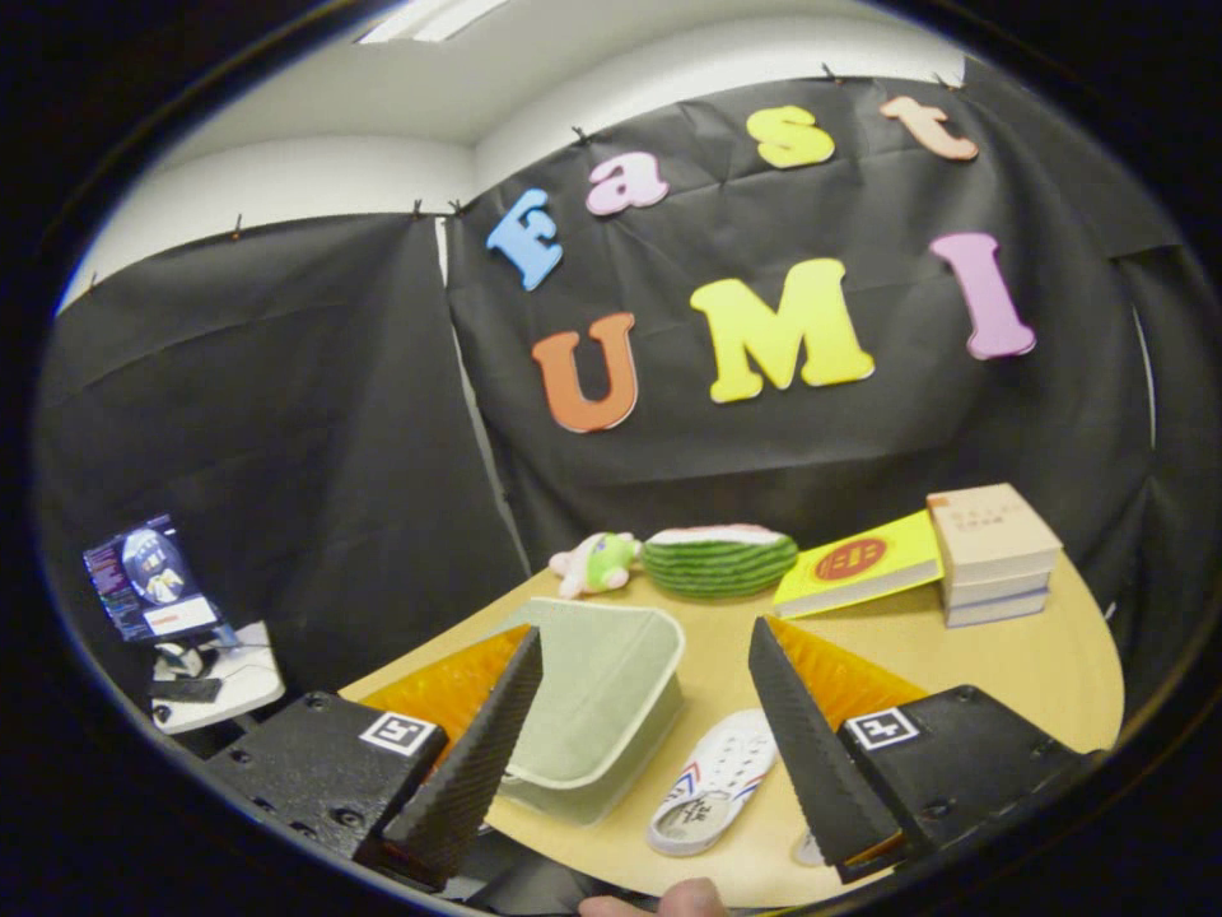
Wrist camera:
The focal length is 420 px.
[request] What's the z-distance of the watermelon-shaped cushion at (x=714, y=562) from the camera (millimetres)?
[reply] 684 mm.
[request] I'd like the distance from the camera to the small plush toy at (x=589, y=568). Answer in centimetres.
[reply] 81.8 cm.
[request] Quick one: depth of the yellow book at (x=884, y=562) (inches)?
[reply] 21.0 in.
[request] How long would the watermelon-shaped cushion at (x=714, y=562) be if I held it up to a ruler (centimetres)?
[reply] 28.0 cm.
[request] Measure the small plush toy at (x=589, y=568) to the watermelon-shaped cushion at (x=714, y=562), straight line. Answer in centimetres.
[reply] 26.9 cm.
